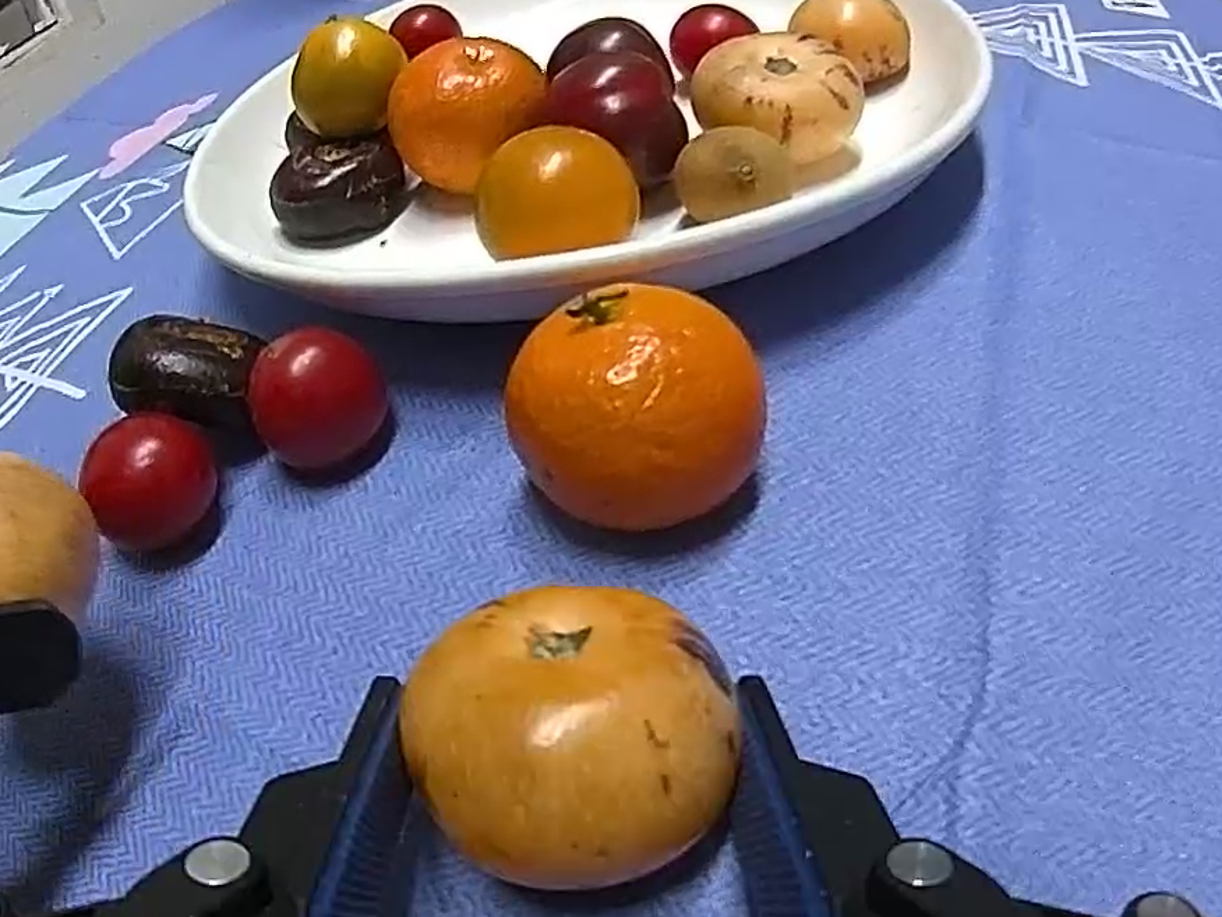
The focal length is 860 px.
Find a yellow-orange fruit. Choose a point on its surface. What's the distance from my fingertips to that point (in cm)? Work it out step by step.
Where the fingertips would meet: pixel (571, 725), depth ~ 12.9 cm
Yellow-orange fruit: pixel (569, 736), depth ~ 9.4 cm
Ahead = object depth - fingertip depth = 9.4 - 12.9 = -3.5 cm
Right of the fingertips ~ -0.1 cm
Down from the fingertips ~ -0.9 cm
Total distance = sqrt(ahead**2 + right**2 + down**2) = sqrt((-3.5)**2 + (-0.1)**2 + (-0.9)**2) = 3.6 cm
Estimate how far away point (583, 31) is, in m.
0.231
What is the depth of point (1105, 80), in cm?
25.4
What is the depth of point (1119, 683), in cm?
11.6
